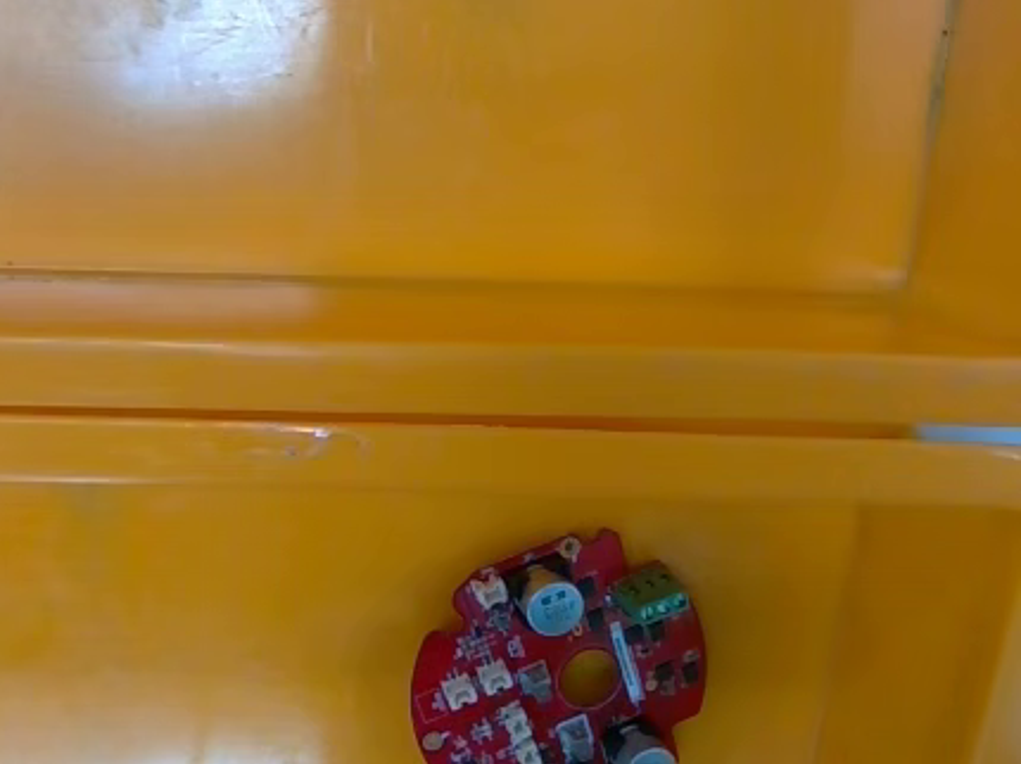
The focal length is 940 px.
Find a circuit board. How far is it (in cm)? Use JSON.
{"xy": [516, 698], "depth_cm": 27.1}
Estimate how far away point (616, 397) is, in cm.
19.3
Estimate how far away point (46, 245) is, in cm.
24.1
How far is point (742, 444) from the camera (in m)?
0.197
